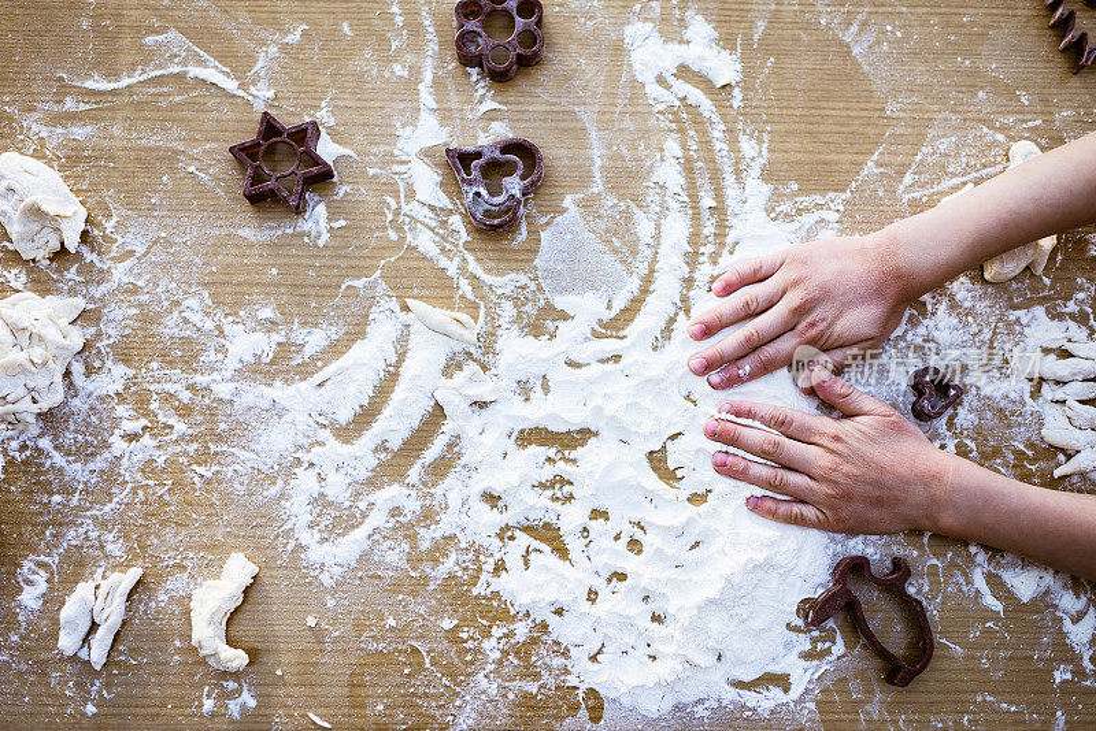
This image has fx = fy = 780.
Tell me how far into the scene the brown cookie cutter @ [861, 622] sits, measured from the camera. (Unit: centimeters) The camera is separated from the brown cookie cutter @ [861, 622] by 52.0 centimeters.
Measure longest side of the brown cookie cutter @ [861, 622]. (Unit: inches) The actual length of the brown cookie cutter @ [861, 622] is close to 3.5 inches.
